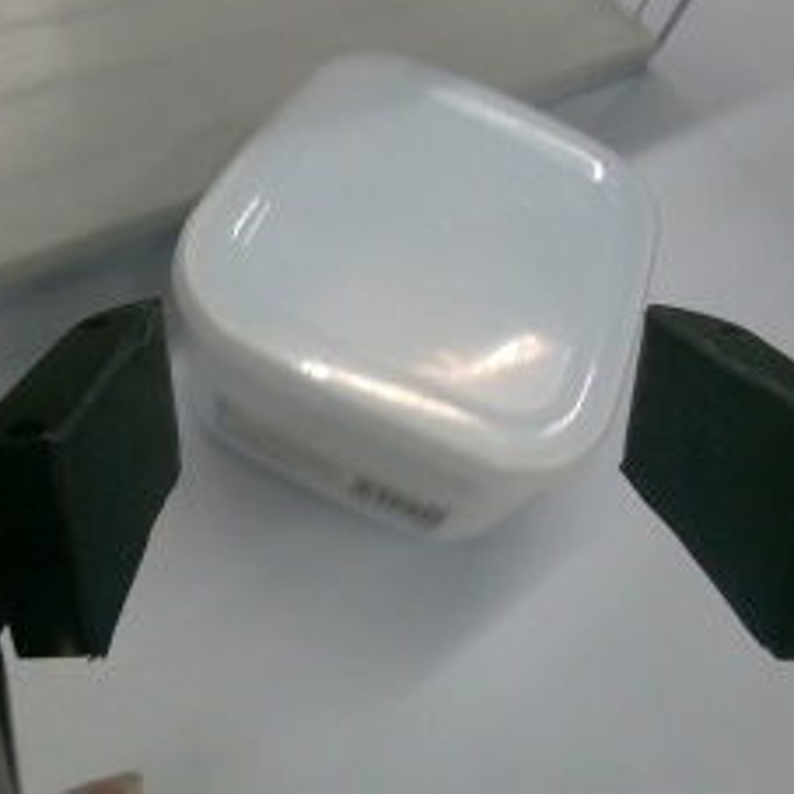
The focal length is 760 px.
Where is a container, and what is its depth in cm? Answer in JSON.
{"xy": [410, 260], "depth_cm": 18.9}
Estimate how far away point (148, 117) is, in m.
0.26
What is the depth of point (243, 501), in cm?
21.4
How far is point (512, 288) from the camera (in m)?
0.19
